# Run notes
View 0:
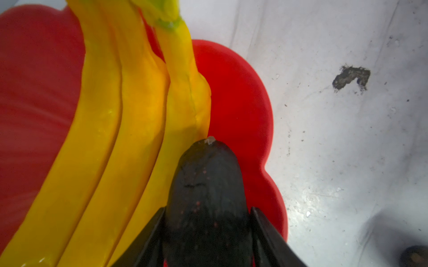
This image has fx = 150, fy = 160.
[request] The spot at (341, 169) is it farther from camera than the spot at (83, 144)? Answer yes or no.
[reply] yes
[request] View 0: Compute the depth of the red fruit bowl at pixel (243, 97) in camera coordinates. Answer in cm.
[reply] 9.8cm
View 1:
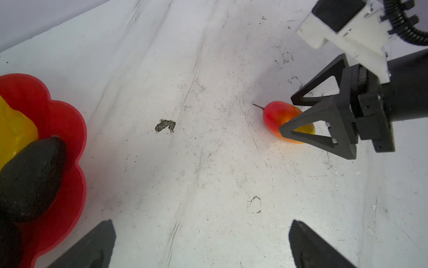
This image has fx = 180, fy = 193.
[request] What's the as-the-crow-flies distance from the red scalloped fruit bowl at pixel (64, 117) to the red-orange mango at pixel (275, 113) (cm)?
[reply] 28.2cm
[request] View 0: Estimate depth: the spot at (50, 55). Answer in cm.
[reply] 11.7cm
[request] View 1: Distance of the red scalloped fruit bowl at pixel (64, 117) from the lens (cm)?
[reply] 21.6cm
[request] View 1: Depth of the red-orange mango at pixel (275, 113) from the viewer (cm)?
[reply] 26.0cm
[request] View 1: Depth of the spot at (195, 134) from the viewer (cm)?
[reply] 27.6cm
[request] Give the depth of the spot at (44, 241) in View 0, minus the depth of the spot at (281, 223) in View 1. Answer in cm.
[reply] -14.4cm
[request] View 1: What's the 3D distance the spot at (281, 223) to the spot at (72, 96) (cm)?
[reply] 35.9cm
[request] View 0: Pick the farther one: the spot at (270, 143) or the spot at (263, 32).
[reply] the spot at (263, 32)
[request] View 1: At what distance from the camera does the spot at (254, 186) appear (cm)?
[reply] 26.3cm
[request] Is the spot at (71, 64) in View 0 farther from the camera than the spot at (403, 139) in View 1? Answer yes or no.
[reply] no
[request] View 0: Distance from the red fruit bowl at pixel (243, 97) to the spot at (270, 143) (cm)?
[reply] 3.2cm
